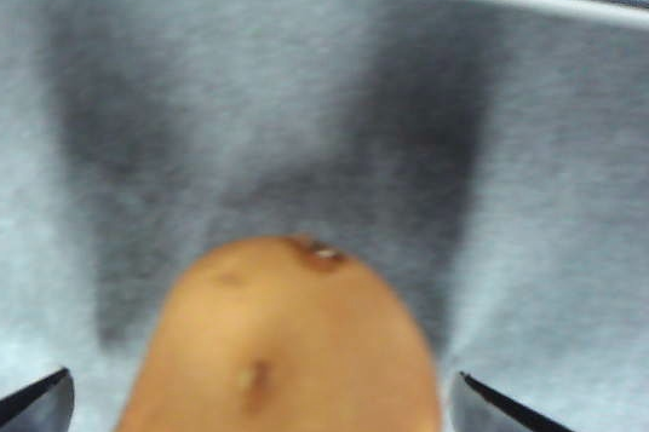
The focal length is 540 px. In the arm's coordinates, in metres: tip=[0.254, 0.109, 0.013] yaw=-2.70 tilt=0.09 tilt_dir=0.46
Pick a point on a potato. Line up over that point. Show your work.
Potato: at (283, 403)
Going straight down, the gripper lands at: (270, 382)
Gap right in the image ≈ 0.005 m
Gap up in the image ≈ 0.017 m (as if seen from straight overhead; perspective puts the point's pixel below the landing spot)
Image right, in the arm's axes = (cos(yaw), sin(yaw)) = (cos(-2.70), sin(-2.70)) = (-0.904, -0.427)
Image up, in the arm's axes = (-sin(yaw), cos(yaw)) = (0.427, -0.904)
Move = gap right * image right + gap up * image up = 0.005 * (-0.904, -0.427) + 0.017 * (0.427, -0.904) = (0.003, -0.018) m
Target = tip + move = (0.254, 0.109) + (0.003, -0.018) = (0.257, 0.091) m
Distance to move = sqrt(0.003^2 + (-0.018)^2) = 0.018 m
Lined up to begin with (within 0.02 m)? 0.018 < 0.02, so yes
